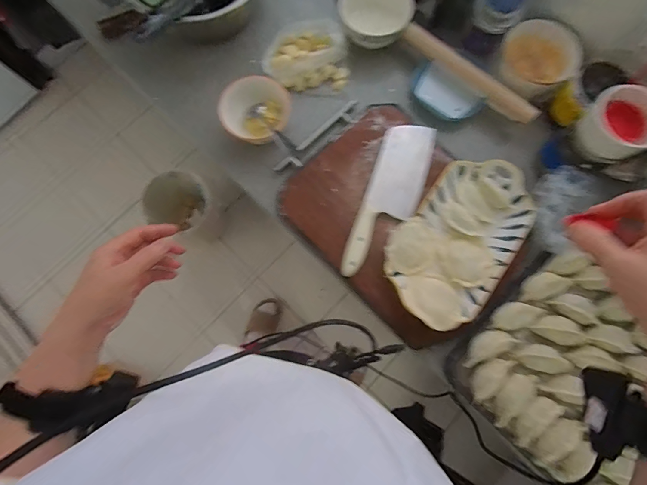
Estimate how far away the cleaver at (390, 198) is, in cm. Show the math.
Endpoints: (405, 125), (352, 276)
Real size ≈ 27.3 cm
Size in pixels = √((405 - 352)² + (276 - 125)²) = 160 px
Focal length ≈ 330 px
Depth = focal length × real size / size in pixels = 330 × 27.3 / 160 = 56.3 cm
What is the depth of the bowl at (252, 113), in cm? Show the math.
Endpoints: (216, 109), (291, 109)
Real size ≈ 13.2 cm
Size in pixels = 291 - 216 = 75 px
Depth = focal length × real size / size in pixels = 330 × 13.2 / 75 = 58.1 cm
